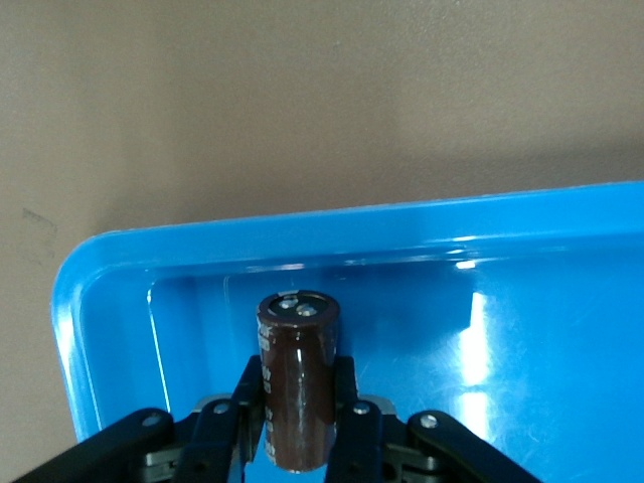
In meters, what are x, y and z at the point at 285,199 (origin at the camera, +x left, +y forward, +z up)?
(0.016, 0.158, 0.019)

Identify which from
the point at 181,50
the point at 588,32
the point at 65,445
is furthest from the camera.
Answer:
the point at 65,445

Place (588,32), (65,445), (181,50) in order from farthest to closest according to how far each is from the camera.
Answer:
(65,445) > (181,50) > (588,32)

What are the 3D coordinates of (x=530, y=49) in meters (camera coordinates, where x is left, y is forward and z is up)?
(-0.071, 0.133, 0.067)

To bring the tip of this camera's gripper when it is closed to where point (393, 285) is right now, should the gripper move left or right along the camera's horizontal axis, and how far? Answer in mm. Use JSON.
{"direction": "right", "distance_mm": 37}

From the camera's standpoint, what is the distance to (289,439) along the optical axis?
0.455 feet

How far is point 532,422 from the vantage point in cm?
15.2

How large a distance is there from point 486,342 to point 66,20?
0.217 m

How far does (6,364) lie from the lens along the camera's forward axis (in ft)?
0.662

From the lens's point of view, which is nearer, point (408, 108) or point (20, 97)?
point (408, 108)

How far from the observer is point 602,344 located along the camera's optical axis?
141 mm

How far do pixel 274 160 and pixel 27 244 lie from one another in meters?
0.131

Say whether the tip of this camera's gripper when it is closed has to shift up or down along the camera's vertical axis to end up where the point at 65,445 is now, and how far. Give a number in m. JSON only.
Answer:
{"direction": "down", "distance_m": 0.043}

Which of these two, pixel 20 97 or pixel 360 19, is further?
pixel 20 97

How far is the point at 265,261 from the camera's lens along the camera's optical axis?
13.0cm

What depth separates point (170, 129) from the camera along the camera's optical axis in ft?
0.533

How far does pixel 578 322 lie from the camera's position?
14.1 cm

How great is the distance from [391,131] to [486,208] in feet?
0.170

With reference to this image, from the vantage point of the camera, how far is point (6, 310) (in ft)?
0.642

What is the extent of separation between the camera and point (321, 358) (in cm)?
13.4

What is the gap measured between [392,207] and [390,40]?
0.067m

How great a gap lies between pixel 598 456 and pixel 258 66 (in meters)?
0.200

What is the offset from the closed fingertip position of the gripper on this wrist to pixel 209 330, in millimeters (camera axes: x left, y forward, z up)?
(41, 9, 24)

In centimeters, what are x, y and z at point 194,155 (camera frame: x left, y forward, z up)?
(5.5, 16.3, 3.8)

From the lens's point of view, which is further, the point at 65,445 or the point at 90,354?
the point at 65,445

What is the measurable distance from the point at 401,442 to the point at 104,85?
0.179 metres

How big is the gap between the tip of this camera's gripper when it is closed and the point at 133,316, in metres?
0.079
